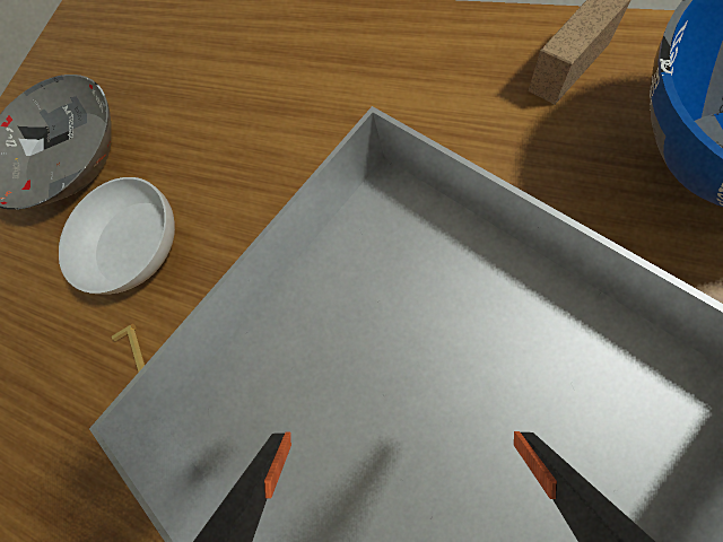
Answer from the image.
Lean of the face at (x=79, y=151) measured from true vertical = 90°
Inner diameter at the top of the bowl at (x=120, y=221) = 4 inches
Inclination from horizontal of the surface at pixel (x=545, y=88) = 90°
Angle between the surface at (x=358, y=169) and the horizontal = 90°
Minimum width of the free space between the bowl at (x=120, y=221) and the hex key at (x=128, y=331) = 1 inch
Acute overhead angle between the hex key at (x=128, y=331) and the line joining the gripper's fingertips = 62°
